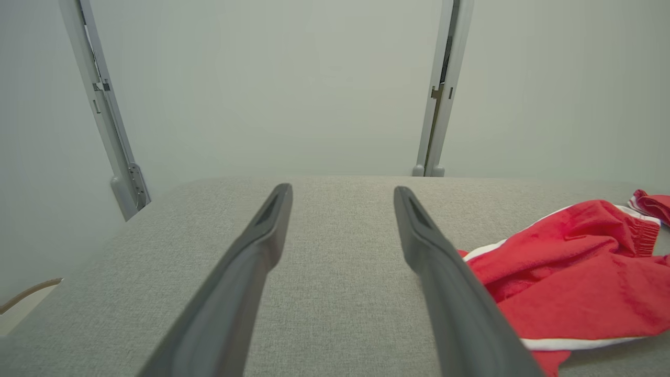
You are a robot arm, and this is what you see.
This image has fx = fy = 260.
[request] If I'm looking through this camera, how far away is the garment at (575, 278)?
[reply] 21.4 centimeters
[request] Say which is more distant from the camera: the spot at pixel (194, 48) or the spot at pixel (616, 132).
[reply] the spot at pixel (616, 132)
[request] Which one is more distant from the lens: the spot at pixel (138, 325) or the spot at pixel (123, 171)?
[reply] the spot at pixel (123, 171)
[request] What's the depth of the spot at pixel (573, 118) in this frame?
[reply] 80.5 centimeters
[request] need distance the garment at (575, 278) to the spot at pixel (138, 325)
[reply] 39.0 centimeters
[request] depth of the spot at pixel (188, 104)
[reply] 77.3 centimeters
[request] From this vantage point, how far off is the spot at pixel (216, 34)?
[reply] 69.4 centimeters
